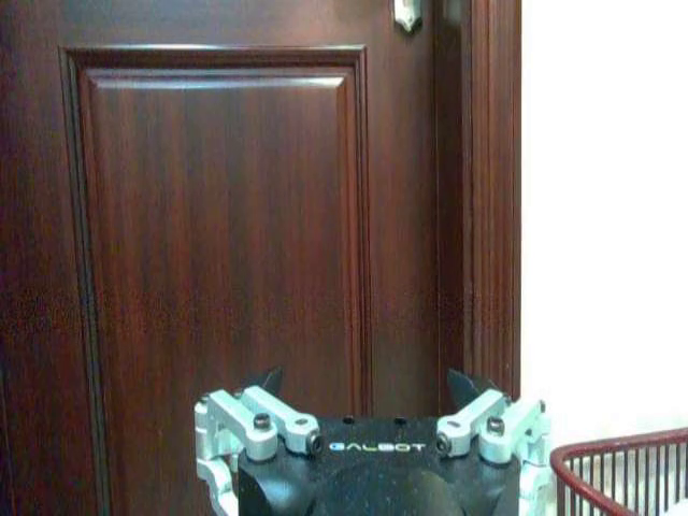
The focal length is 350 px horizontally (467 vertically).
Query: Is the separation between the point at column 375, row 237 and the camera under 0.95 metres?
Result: yes
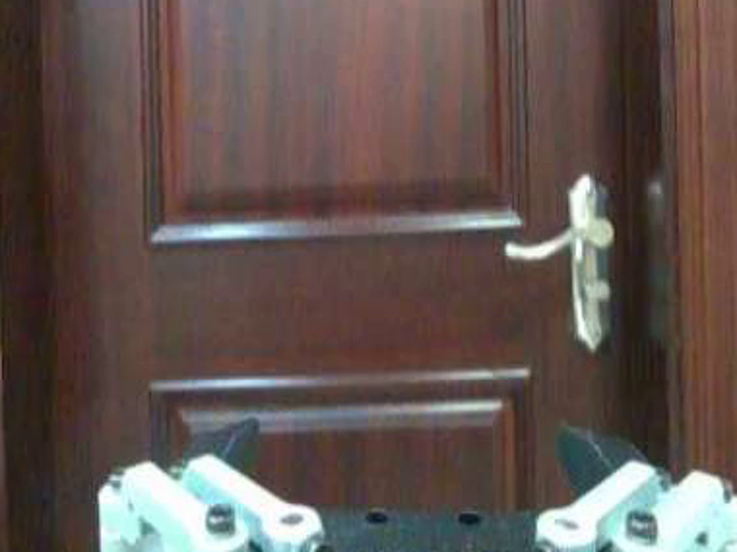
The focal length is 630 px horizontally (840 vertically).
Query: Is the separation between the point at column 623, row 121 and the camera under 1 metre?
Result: yes
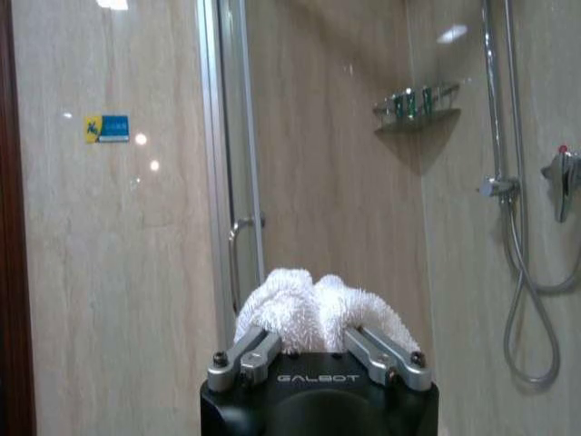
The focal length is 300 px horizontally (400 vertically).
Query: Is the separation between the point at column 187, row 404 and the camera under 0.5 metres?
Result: no
